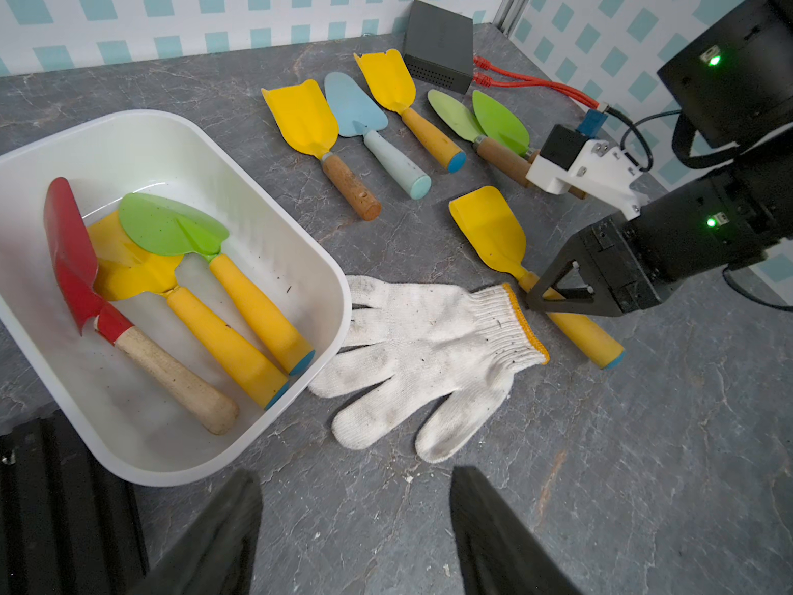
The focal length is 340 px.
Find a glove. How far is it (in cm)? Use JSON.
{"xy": [418, 343], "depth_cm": 28.7}
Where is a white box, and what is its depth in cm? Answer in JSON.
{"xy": [175, 142], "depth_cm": 28.8}
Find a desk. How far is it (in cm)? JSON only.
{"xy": [651, 423], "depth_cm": 30.3}
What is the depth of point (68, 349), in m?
0.21
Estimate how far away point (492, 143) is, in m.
0.42
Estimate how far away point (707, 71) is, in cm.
19.0
